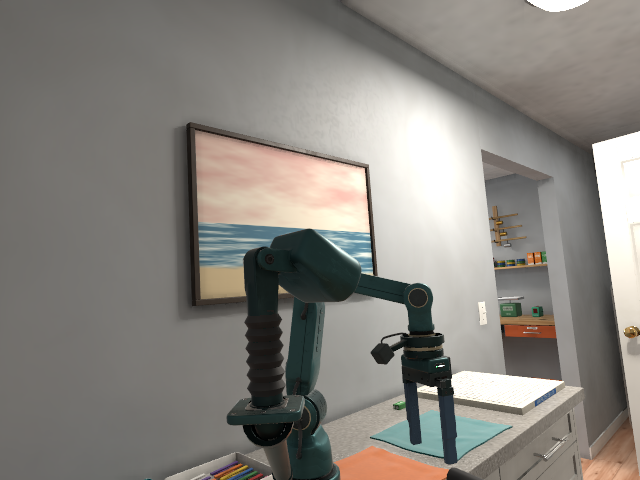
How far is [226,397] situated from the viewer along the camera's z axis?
1093 mm

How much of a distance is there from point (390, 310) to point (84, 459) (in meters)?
1.082

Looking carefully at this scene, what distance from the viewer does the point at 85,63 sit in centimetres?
95.7

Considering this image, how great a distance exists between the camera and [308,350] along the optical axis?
735 millimetres

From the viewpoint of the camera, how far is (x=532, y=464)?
1.260 metres

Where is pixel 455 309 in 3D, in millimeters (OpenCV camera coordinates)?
(631, 324, 1945)

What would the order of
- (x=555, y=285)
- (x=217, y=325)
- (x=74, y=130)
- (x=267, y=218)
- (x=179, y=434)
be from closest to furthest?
(x=74, y=130), (x=179, y=434), (x=217, y=325), (x=267, y=218), (x=555, y=285)

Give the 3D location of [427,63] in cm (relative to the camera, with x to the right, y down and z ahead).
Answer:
(52.9, -86.9, 205.7)

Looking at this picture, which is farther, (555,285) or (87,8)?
(555,285)

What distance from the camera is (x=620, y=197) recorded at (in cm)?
210.0

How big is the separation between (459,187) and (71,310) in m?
1.800

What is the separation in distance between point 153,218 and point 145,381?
0.383 m

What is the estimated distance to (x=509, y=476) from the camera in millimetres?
1151

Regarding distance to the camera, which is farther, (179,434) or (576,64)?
(576,64)

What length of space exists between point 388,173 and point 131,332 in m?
1.150

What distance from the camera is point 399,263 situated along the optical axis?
5.543ft

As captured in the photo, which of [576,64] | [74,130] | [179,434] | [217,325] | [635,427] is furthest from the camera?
[576,64]

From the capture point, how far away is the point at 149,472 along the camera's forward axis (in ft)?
3.087

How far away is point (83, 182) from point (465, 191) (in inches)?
70.20

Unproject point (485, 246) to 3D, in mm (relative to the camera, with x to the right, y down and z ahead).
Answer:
(888, 35, 2241)

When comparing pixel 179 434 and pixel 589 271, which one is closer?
pixel 179 434

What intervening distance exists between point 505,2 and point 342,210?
1.124 metres

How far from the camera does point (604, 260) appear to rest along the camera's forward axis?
3904mm
